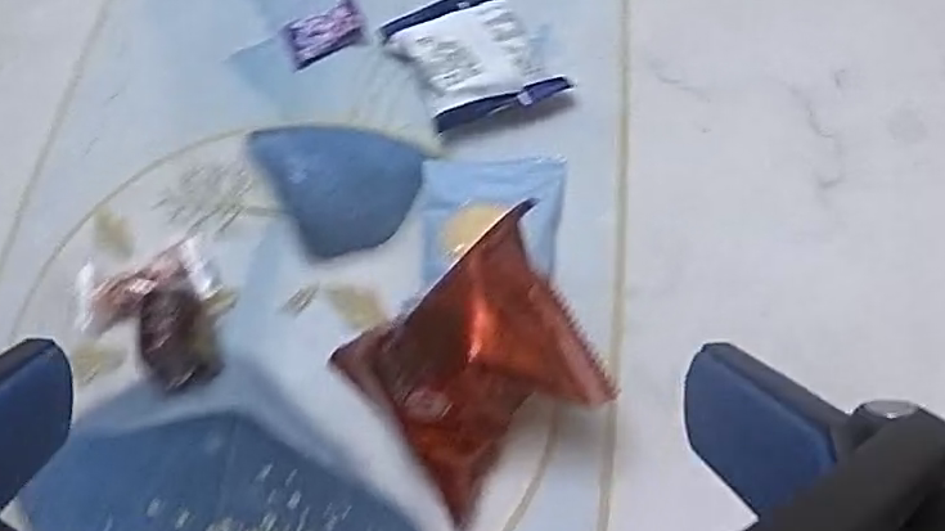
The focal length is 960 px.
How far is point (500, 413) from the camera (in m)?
0.332
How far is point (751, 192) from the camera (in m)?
0.390
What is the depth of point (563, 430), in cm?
34.7
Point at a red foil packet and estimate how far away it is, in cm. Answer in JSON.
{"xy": [491, 340], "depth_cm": 31.1}
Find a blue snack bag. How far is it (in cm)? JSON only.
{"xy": [463, 194], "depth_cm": 41.5}
